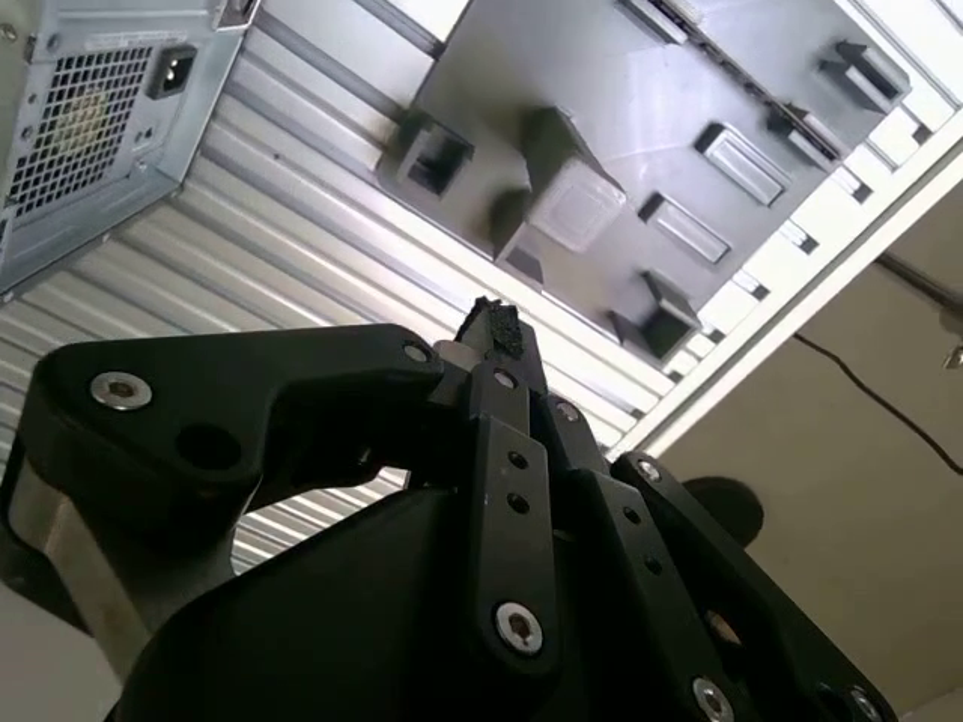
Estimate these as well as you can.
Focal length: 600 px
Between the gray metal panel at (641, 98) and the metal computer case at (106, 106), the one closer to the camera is the metal computer case.
